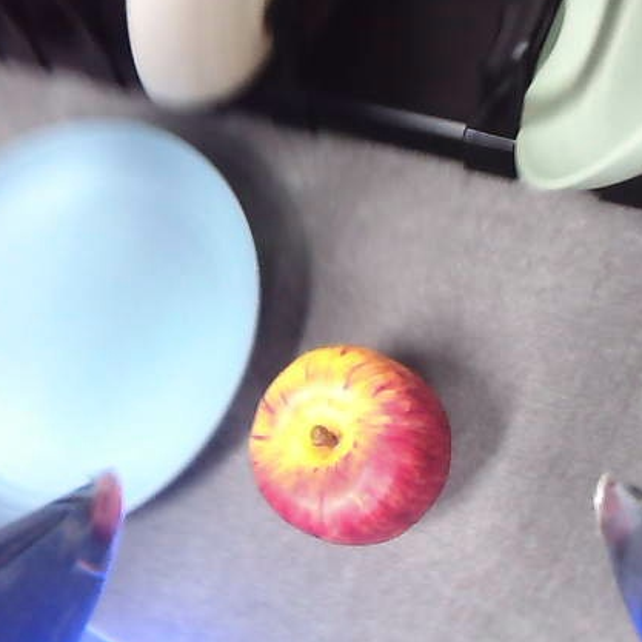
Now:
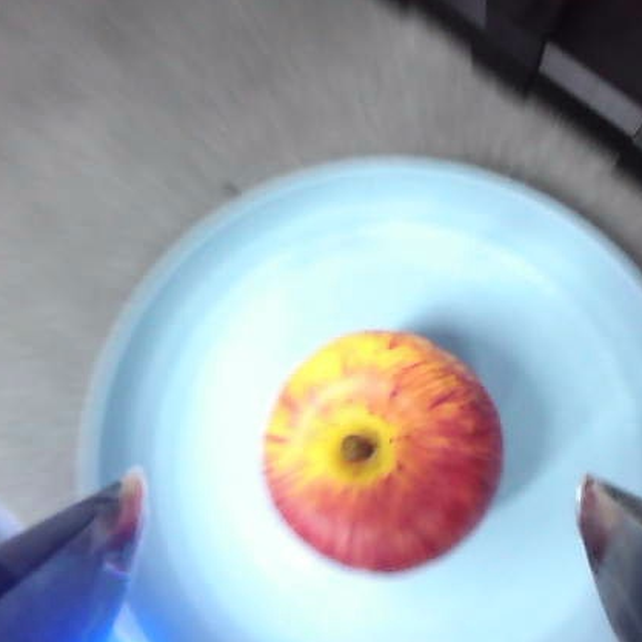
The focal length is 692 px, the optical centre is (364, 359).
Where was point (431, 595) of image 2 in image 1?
[121, 404]
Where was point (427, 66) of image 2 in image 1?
[56, 97]
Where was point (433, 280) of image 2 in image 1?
[85, 213]
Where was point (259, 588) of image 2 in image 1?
[11, 448]
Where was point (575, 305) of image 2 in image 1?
[165, 190]
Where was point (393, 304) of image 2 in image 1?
[65, 237]
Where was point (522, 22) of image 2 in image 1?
[82, 45]
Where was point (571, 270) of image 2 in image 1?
[153, 169]
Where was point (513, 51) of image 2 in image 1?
[96, 67]
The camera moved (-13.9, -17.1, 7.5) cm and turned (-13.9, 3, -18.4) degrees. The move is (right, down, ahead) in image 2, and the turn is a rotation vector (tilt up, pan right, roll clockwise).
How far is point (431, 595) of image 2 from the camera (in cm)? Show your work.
Match in image 1: (121, 404)
Lens distortion: small
Without the rotation = (121, 404) rotated by (13.9, -3, 18.4) degrees = (98, 147)
Disparity in y = 147 - 595 = -448 px
Pixels from centre = 147 - 359 = -212 px
Depth = (focal length * move down - pixels from centre * move ahead) / disparity = (692 * (-17.1) - (-212) * 7.5) / (-448) = (-11833.2 - (-1590)) / (-448) = -10243.2 / (-448) = 22.9 cm
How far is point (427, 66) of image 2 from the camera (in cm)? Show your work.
Match in image 1: (56, 97)
Lens distortion: small
Without the rotation = (56, 97) rotated by (13.9, -3, 18.4) degrees = (107, -239)
Disparity in x = 107 - 427 = -320 px
Pixels from centre = 107 - 364 = -257 px
Depth = (focal length * move right - pixels from centre * move ahead) / disparity = (692 * (-13.9) - (-257) * 7.5) / (-320) = (-9618.8 - (-1927.5)) / (-320) = -7691.3 / (-320) = 24.0 cm
